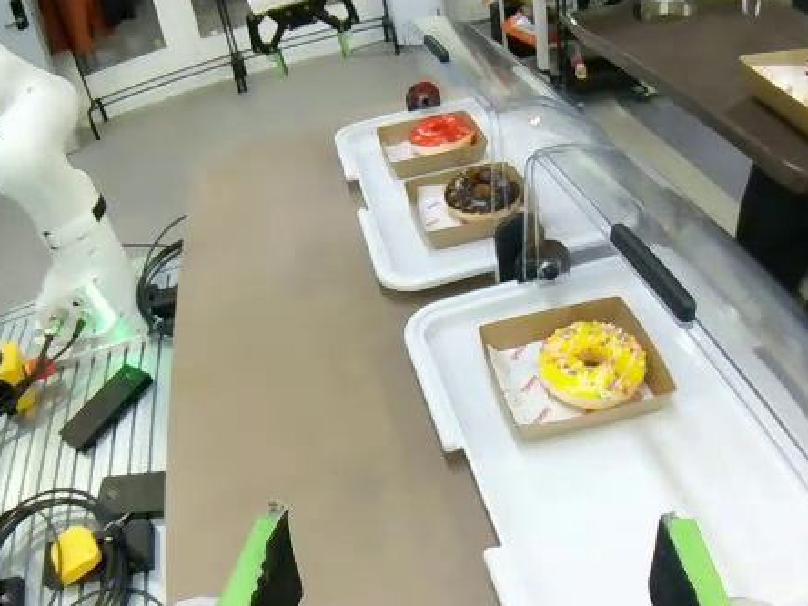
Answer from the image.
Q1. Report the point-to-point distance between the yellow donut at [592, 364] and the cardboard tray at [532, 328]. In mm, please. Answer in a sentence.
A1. The yellow donut at [592, 364] and the cardboard tray at [532, 328] sit about 77 mm from each other.

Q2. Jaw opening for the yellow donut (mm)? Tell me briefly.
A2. The width of the yellow donut is 92 mm.

